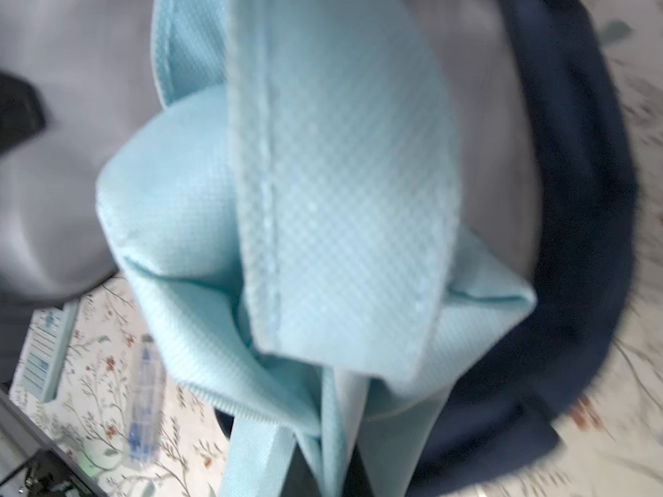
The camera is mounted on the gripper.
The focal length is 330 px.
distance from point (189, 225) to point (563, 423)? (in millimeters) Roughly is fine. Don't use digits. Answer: Two hundred fifty-six millimetres.
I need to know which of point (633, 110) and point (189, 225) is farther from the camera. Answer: Point (633, 110).
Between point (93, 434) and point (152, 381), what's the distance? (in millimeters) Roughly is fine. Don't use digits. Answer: One hundred twenty-five millimetres.
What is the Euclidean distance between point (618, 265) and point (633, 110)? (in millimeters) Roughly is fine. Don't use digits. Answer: One hundred four millimetres.
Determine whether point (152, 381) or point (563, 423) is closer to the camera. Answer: Point (563, 423).
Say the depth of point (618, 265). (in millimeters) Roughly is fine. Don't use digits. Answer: Two hundred six millimetres.
